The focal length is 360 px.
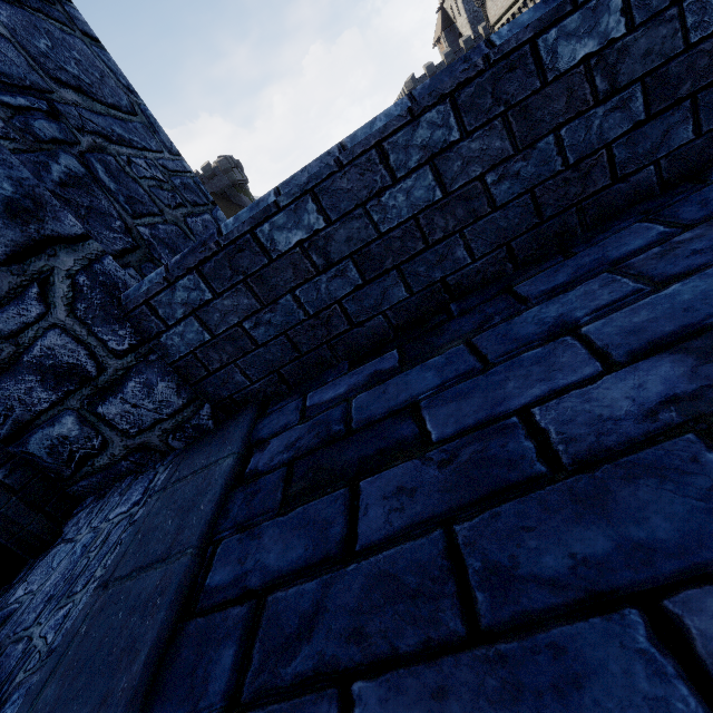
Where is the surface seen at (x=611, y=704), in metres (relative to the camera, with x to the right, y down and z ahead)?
(0.41, 0.56, 0.57)

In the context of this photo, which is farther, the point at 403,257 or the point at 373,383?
the point at 403,257

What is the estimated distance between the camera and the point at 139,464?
2.48 metres

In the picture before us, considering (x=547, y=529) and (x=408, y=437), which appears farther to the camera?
(x=408, y=437)

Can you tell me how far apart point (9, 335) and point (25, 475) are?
3.41 ft

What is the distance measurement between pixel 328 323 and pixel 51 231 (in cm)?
157

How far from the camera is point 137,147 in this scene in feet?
11.6

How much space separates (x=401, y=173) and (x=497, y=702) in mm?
1882

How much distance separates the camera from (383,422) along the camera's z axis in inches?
60.0

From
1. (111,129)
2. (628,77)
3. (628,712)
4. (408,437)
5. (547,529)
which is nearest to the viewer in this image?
(628,712)

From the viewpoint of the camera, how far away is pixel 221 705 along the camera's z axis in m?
0.92

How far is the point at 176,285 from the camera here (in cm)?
200

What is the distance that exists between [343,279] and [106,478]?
2.22m

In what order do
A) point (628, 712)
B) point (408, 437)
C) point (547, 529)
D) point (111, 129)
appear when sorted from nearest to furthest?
point (628, 712) < point (547, 529) < point (408, 437) < point (111, 129)

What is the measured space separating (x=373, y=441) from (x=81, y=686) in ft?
4.04

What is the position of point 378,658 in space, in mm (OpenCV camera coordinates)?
(49, 685, 808)

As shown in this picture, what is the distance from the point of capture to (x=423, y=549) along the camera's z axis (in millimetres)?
936

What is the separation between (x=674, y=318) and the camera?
1.11 m

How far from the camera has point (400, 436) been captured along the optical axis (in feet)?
4.60

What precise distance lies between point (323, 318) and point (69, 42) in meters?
3.89

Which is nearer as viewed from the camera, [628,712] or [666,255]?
[628,712]

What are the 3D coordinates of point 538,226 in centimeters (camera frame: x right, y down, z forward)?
(95, -68, 186)

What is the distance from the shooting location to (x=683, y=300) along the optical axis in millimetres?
1149
